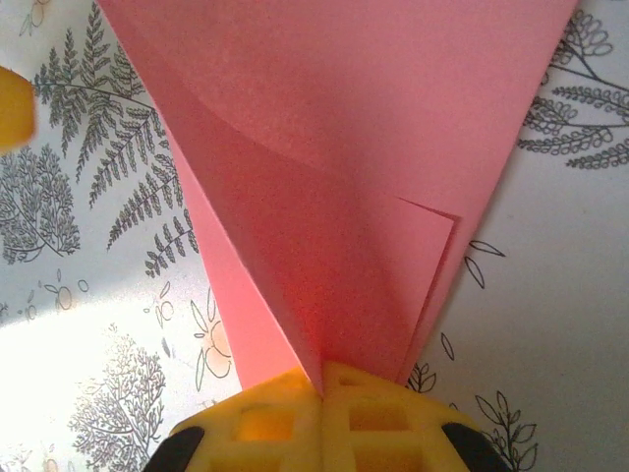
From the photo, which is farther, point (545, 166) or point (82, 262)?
point (82, 262)

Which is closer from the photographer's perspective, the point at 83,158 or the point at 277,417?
the point at 277,417

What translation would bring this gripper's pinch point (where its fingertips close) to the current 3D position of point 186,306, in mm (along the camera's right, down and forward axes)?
(-42, -14, 25)

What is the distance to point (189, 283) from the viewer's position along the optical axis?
11.7cm

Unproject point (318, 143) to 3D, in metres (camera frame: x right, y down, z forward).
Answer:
(0.000, -0.023, 0.094)

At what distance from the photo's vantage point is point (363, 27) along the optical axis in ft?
0.293

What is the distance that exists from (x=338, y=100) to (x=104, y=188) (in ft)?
0.306

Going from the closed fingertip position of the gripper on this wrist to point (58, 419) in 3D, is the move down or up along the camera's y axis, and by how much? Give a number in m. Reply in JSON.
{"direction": "down", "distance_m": 0.039}

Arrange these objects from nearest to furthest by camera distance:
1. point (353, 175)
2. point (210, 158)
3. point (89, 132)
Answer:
point (353, 175), point (210, 158), point (89, 132)

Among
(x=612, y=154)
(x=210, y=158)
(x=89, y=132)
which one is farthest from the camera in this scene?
(x=89, y=132)

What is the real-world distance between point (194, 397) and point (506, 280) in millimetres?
96

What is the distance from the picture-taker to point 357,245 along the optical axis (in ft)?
0.295

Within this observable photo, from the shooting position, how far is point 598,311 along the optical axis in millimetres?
70

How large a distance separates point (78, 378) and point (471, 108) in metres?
0.163

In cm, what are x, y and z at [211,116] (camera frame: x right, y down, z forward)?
(-3.1, -3.5, 11.1)

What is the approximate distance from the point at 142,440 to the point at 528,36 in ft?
0.518

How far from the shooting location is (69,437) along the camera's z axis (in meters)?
0.150

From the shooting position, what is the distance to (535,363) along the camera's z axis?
0.074 m

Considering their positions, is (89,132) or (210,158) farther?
(89,132)

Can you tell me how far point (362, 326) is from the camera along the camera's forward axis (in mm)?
90

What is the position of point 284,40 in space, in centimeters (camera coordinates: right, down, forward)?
(-0.9, -5.1, 10.1)

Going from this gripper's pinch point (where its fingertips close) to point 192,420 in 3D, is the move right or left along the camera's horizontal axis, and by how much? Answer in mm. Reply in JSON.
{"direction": "left", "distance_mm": 23}

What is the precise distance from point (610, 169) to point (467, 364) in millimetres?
46

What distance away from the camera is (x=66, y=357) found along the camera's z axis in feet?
0.491

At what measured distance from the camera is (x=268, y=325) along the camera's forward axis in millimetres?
104

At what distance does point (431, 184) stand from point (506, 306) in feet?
0.096

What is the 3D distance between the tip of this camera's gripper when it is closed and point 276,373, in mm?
15
